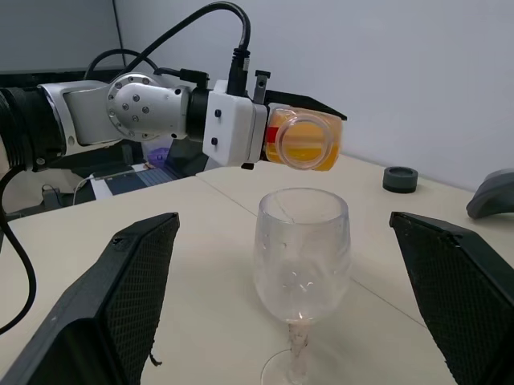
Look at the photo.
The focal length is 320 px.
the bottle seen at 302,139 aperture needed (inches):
2.1
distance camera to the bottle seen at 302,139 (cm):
22.9
